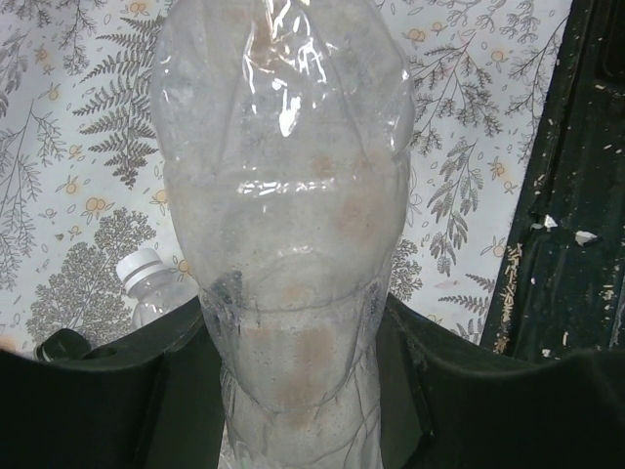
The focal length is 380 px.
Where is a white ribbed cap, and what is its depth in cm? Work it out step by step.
Pixel: (140, 264)
Opposite edges: (120, 278), (158, 255)
Size in pixels = √((158 − 120)² + (278 − 255)²) = 44 px
Real size ≈ 2.9 cm
Distance from the camera = focal length × real size ÷ size in pixels = 380 × 2.9 ÷ 44 = 25.0 cm
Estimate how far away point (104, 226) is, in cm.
31.1
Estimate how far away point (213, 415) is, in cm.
11.5
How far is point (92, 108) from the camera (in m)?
0.33
